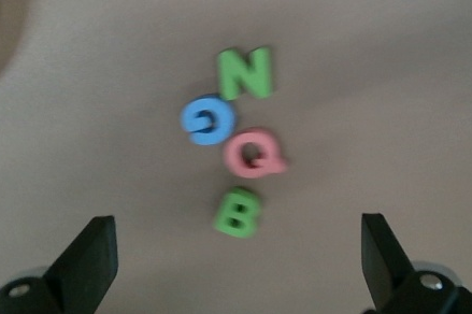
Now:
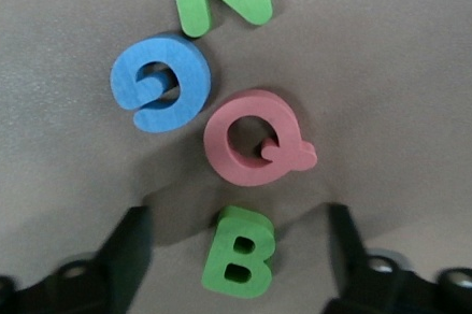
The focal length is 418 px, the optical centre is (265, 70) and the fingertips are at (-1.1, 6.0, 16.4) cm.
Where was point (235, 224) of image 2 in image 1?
[236, 197]
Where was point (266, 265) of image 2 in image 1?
[253, 220]
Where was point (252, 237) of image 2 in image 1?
[246, 204]
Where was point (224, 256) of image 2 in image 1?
[228, 212]
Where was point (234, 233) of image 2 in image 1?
[235, 202]
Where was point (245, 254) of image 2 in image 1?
[240, 213]
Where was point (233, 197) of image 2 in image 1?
[237, 182]
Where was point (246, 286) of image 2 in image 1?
[239, 230]
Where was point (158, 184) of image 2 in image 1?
[196, 170]
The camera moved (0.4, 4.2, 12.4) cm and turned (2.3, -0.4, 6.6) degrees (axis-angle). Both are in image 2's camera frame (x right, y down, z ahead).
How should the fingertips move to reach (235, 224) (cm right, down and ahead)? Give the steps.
Same point in image 1: (236, 197)
Lens distortion: small, but the point shifts too little to triangulate reliably
Depth ≈ 14.6 cm
Right of the camera = (x - centre x) × depth / focal length = (235 - 265) × 14.6 / 418 = -1.0 cm
Down from the camera = (y - centre y) × depth / focal length = (224 - 70) × 14.6 / 418 = 5.4 cm
Offset = (right, down, depth) - fingertips = (-1.0, 5.4, 14.6) - (-1.1, 6.0, 16.4) = (0.1, -0.6, -1.8) cm
Is that point where the fingertips would close? yes
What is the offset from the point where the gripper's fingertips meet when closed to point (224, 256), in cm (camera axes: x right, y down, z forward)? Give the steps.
Same point in image 1: (228, 212)
Lens distortion: small
Corrected for the turn = (228, 212) rotated by (-2.3, 0.4, -6.6) degrees = (248, 234)
Disparity in x = 248 - 224 = 24 px
Pixels from centre = 248 - 265 = -17 px
Depth = (focal length × move right - pixels from centre × move ahead) / disparity = (418 × 0.4 - (-17) × 12.4) / 24 = (167.2 - (-210.8)) / 24 = 378 / 24 = 15.8 cm
Right of the camera = (x - centre x) × depth / focal length = (224 - 265) × 15.8 / 418 = -1.5 cm
Down from the camera = (y - centre y) × depth / focal length = (256 - 70) × 15.8 / 418 = 7.0 cm
Offset = (right, down, depth) - fingertips = (-1.5, 7.0, 15.8) - (-1.1, 6.0, 16.4) = (-0.4, 1.0, -0.6) cm
Is that point where the fingertips would close? maybe
